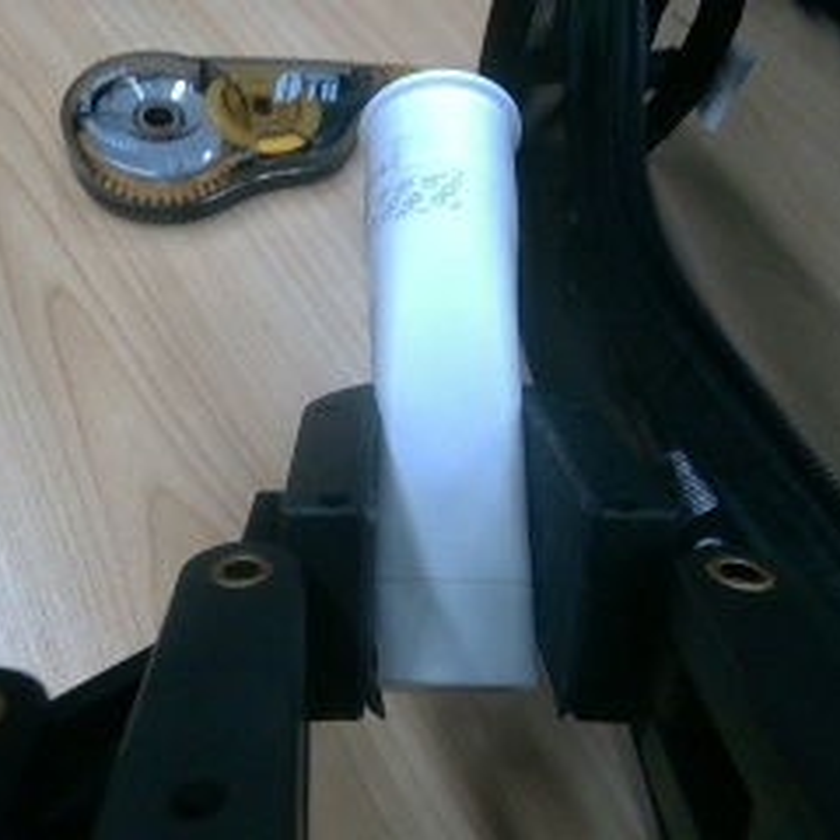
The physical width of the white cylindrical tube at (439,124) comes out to 0.8in.
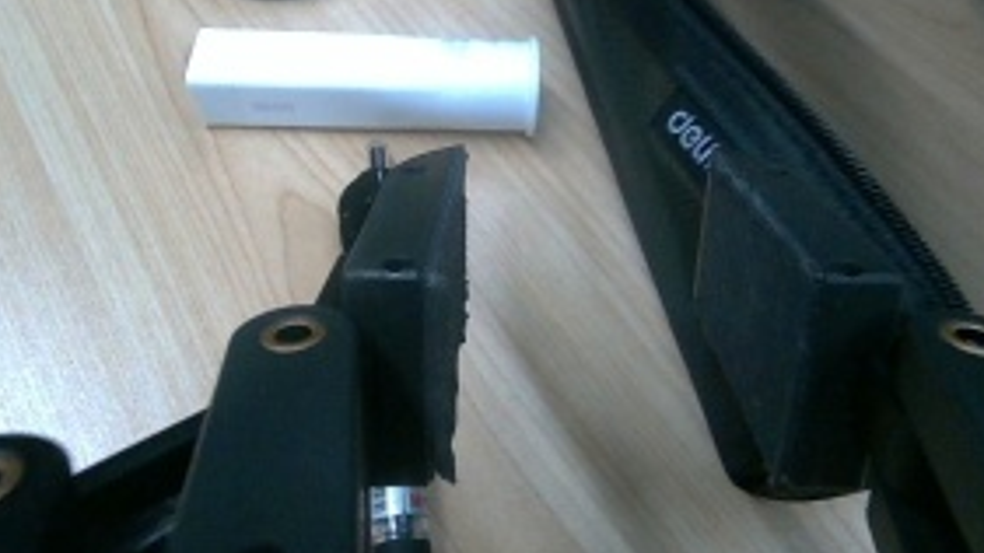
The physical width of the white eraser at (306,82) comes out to 1.0in.
